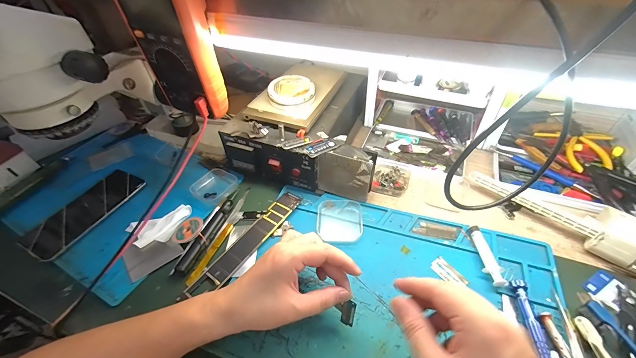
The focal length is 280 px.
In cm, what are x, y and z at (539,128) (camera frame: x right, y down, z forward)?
(38.5, -8.7, 49.0)

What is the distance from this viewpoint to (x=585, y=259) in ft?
1.16

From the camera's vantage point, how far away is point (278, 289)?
264 mm

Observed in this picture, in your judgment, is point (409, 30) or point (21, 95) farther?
point (21, 95)

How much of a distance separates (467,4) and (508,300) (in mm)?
311

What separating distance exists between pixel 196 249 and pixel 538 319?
0.41 metres

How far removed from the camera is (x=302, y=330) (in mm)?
309

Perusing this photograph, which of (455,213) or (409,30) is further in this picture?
(455,213)

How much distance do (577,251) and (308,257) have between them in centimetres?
35.5

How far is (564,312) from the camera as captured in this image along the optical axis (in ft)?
1.00

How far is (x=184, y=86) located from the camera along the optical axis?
0.34 meters

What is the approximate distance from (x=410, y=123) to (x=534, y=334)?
0.40 m

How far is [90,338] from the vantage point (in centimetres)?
26.6

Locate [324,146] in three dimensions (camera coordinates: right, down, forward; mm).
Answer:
(9, -45, 385)

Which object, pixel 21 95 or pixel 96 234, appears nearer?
pixel 21 95

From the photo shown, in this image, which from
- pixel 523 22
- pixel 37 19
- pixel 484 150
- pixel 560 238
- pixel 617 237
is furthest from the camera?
pixel 484 150

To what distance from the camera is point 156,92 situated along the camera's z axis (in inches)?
16.72

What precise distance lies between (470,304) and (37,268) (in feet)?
1.66

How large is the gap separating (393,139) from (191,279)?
0.41 metres

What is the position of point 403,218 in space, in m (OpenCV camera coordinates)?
(0.124, 0.057, 0.404)

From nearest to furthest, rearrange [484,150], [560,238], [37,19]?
1. [37,19]
2. [560,238]
3. [484,150]

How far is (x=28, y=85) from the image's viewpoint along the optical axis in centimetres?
28.7

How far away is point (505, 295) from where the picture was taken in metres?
0.33
